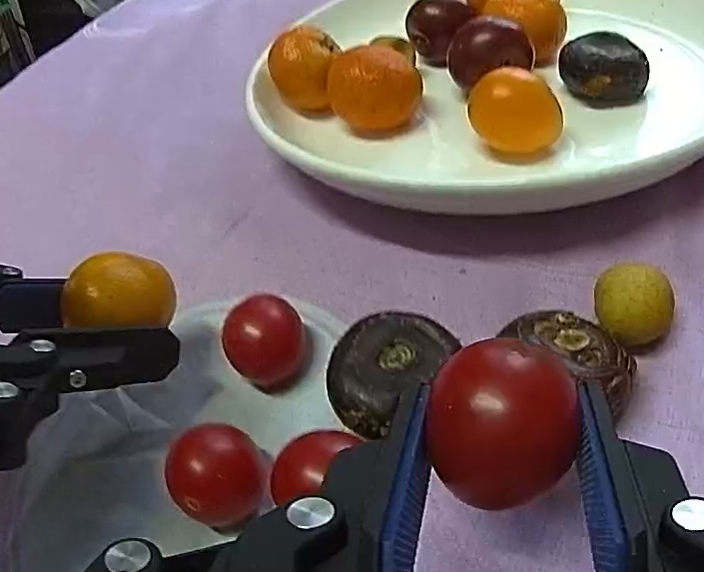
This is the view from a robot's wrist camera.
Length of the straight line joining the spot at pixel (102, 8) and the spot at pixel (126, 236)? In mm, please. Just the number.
1188

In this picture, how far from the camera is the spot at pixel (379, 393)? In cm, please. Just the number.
17.2

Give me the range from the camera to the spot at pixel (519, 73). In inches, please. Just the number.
9.2

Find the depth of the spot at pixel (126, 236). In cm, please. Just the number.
29.3

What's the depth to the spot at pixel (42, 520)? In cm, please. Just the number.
19.1

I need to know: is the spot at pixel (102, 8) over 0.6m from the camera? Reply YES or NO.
YES

